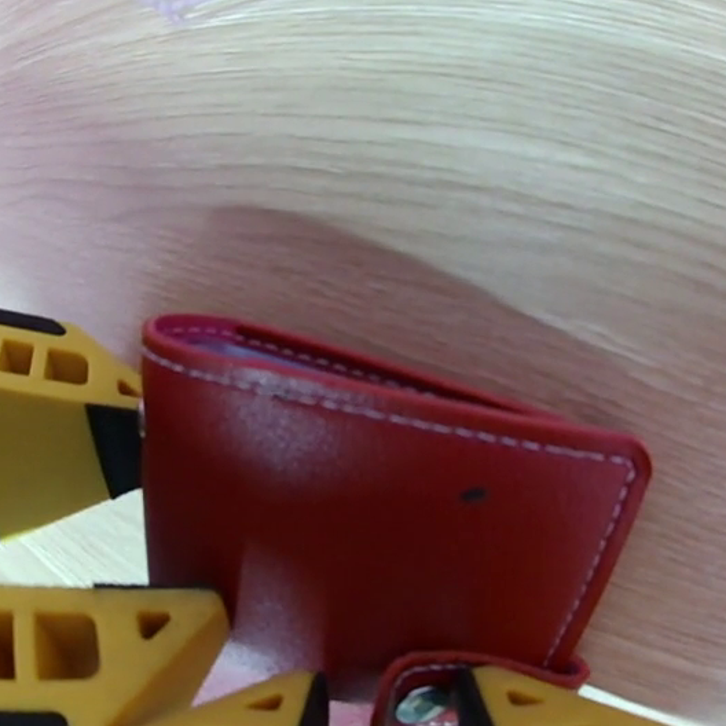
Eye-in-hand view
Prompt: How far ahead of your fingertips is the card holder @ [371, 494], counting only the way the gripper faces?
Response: 0.7 cm along the approach axis.

